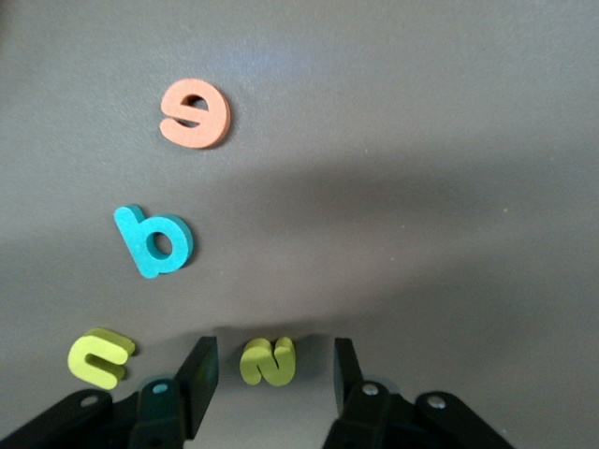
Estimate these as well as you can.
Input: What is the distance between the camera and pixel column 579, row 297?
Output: 161 mm.
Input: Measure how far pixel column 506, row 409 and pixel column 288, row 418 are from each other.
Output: 105 mm.
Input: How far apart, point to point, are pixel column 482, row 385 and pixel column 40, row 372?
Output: 208 mm.
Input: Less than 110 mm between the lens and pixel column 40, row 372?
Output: No.
